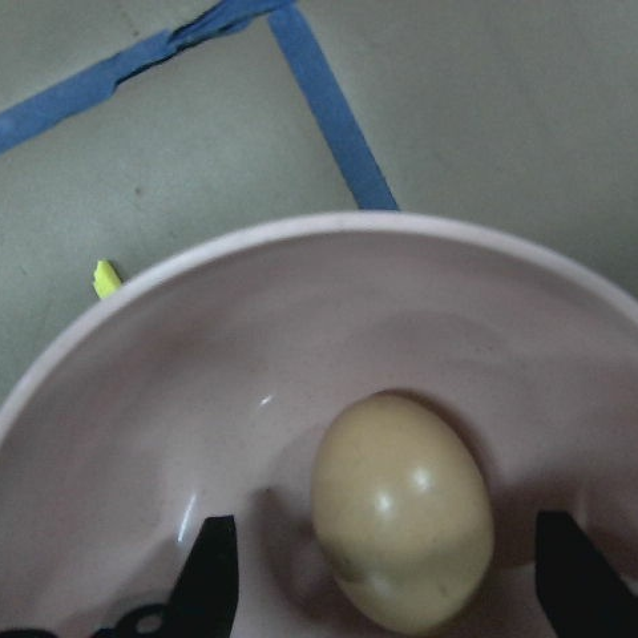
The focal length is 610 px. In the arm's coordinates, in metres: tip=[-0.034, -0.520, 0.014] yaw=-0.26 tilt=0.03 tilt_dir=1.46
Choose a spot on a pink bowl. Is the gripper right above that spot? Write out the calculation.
Pink bowl: pixel (307, 346)
Spot straight below the gripper: (383, 541)
Gap right in the image ≈ -0.019 m
Gap up in the image ≈ 0.052 m
Image right, in the arm's axes = (cos(yaw), sin(yaw)) = (cos(-0.26), sin(-0.26)) = (0.966, -0.257)
Image up, in the arm's axes = (-sin(yaw), cos(yaw)) = (0.257, 0.966)
Move = gap right × image right + gap up × image up = -0.019 × (0.966, -0.257) + 0.052 × (0.257, 0.966) = (-0.005, 0.055) m
Target = tip + move = (-0.034, -0.520) + (-0.005, 0.055) = (-0.039, -0.465) m
Distance to move = √((-0.005)² + 0.055²) = 0.055 m
Lined up (within 0.02 m)? 0.055 ≥ 0.02, so no
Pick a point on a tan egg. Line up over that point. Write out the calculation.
Tan egg: pixel (402, 525)
Spot straight below the gripper: (383, 541)
Gap right in the image ≈ 0.003 m
Gap up in the image ≈ 0.012 m
Image right, in the arm's axes = (cos(yaw), sin(yaw)) = (cos(-0.26), sin(-0.26)) = (0.966, -0.257)
Image up, in the arm's axes = (-sin(yaw), cos(yaw)) = (0.257, 0.966)
Move = gap right × image right + gap up × image up = 0.003 × (0.966, -0.257) + 0.012 × (0.257, 0.966) = (0.006, 0.011) m
Target = tip + move = (-0.034, -0.520) + (0.006, 0.011) = (-0.028, -0.509) m
Distance to move = √(0.006² + 0.011²) = 0.013 m
Lined up to begin with (within 0.02 m)? 0.013 < 0.02, so yes
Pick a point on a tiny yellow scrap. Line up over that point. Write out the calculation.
Tiny yellow scrap: pixel (104, 278)
Spot straight below the gripper: (383, 541)
Gap right in the image ≈ -0.076 m
Gap up in the image ≈ 0.070 m
Image right, in the arm's axes = (cos(yaw), sin(yaw)) = (cos(-0.26), sin(-0.26)) = (0.966, -0.257)
Image up, in the arm's axes = (-sin(yaw), cos(yaw)) = (0.257, 0.966)
Move = gap right × image right + gap up × image up = -0.076 × (0.966, -0.257) + 0.070 × (0.257, 0.966) = (-0.055, 0.087) m
Target = tip + move = (-0.034, -0.520) + (-0.055, 0.087) = (-0.089, -0.433) m
Distance to move = √((-0.055)² + 0.087²) = 0.103 m
Lined up to begin with (within 0.02 m)? 0.103 ≥ 0.02, so no
